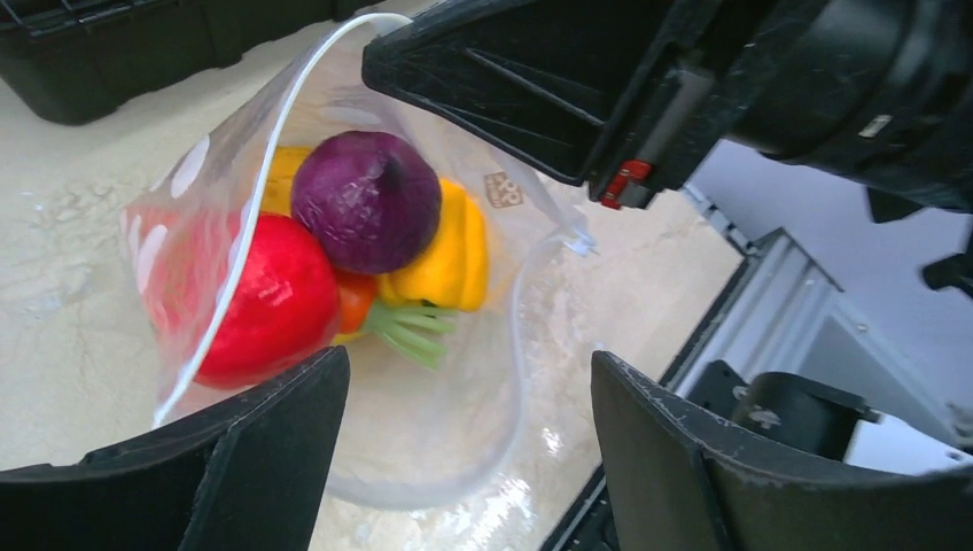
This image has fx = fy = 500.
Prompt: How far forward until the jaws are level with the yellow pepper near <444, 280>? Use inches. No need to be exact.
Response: 4

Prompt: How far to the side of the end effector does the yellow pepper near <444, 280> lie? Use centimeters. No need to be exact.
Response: 2 to the left

